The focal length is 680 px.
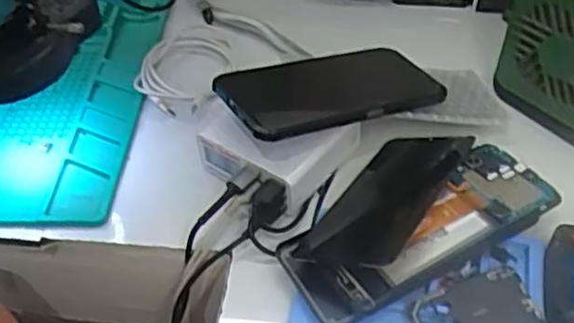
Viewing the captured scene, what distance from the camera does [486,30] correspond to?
65.1 cm

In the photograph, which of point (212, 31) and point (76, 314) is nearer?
point (76, 314)

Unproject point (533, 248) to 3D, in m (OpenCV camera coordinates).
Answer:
(0.159, 0.056, 0.434)

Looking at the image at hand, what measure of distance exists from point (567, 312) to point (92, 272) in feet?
1.075

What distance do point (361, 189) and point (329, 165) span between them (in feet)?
0.120

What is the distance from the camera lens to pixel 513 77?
53.2 centimetres

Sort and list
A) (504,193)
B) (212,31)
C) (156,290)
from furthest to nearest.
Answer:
(212,31) → (156,290) → (504,193)

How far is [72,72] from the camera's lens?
60.0 centimetres

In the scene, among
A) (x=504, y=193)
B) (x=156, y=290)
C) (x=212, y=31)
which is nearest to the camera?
(x=504, y=193)

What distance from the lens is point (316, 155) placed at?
45.8cm

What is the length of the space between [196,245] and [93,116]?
6.51 inches

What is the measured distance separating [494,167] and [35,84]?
0.310 m

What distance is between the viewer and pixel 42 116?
1.850ft

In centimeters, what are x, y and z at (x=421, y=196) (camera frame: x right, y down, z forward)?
(10.1, 2.6, 50.5)

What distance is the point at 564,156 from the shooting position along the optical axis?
1.692 feet

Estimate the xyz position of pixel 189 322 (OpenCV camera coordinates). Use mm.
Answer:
(-79, 131, 544)

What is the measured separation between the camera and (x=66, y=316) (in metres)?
0.549

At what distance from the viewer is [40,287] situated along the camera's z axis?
0.524 metres

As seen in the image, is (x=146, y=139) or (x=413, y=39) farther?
(x=413, y=39)

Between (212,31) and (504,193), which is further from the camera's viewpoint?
(212,31)

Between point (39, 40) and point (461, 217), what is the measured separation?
29.6 cm

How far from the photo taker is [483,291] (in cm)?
40.4

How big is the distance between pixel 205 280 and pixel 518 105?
28.3cm
